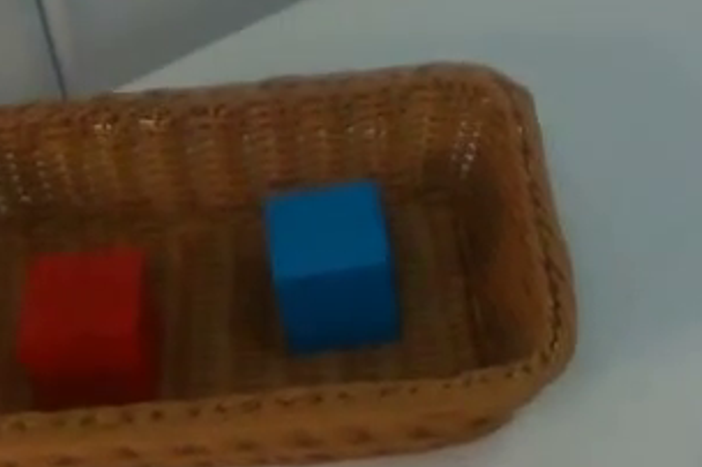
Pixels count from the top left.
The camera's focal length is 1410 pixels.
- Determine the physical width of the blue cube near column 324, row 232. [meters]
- I'd put it at 0.049 meters.
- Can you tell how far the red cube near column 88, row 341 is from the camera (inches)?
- Roughly 22.0 inches.
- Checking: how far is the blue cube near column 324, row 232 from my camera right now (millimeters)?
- 588 millimeters or so.
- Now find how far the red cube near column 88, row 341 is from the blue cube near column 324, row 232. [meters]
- Close to 0.106 meters.
